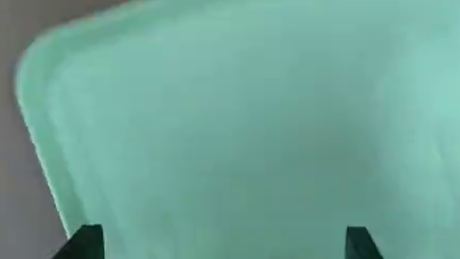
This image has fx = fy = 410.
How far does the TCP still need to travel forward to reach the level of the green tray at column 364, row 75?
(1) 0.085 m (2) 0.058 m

1

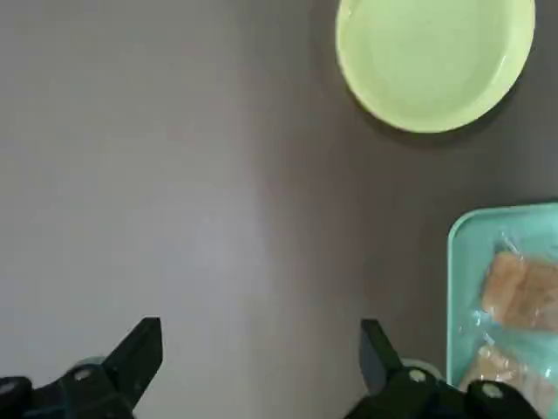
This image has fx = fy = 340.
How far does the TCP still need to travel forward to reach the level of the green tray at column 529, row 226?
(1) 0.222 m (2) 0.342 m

1

